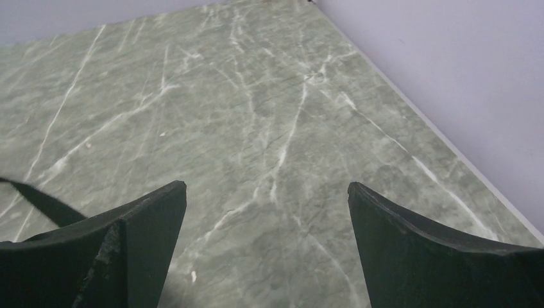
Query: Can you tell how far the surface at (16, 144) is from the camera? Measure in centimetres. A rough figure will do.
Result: 29 centimetres
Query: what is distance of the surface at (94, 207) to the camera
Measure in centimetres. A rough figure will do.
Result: 24 centimetres
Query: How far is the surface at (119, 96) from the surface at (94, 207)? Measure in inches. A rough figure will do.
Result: 6 inches
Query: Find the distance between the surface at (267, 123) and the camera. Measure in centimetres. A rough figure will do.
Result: 30 centimetres
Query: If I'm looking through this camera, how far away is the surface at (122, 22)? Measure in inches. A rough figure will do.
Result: 17 inches
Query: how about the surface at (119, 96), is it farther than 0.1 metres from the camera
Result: Yes
